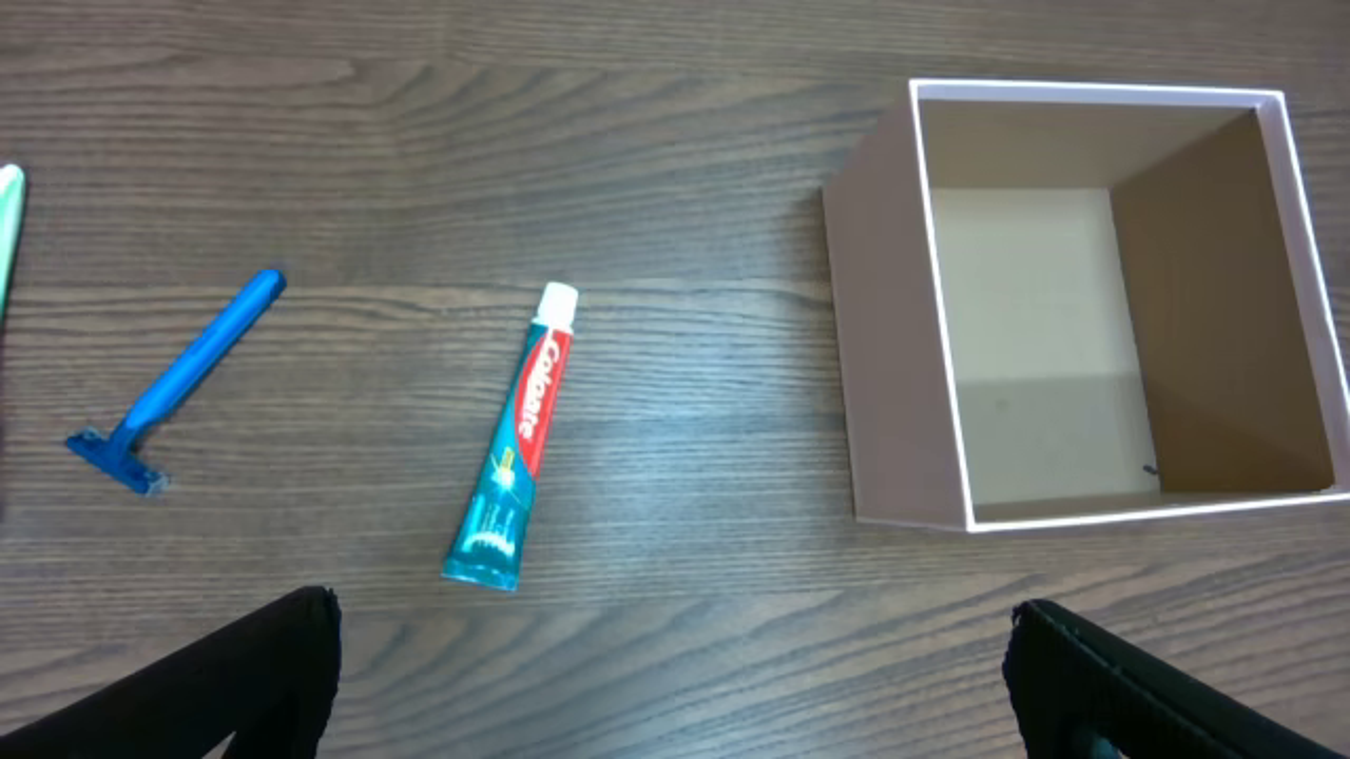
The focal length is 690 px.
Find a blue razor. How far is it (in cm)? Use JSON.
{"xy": [110, 452], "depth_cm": 29.4}
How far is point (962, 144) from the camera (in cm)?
33.9
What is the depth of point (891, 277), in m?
0.304
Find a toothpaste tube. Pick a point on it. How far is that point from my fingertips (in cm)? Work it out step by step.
Where the fingertips would meet: at (670, 623), depth: about 9.5 cm
Toothpaste tube: at (486, 551), depth: about 31.3 cm
Forward = object depth - fingertip depth = 31.3 - 9.5 = 21.8 cm
Right of the fingertips: about -8.6 cm
Down from the fingertips: about 4.4 cm
Straight-line distance = sqrt(forward^2 + right^2 + down^2) = sqrt(21.8^2 + (-8.6)^2 + 4.4^2) = 23.8 cm
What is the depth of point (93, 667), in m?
0.291
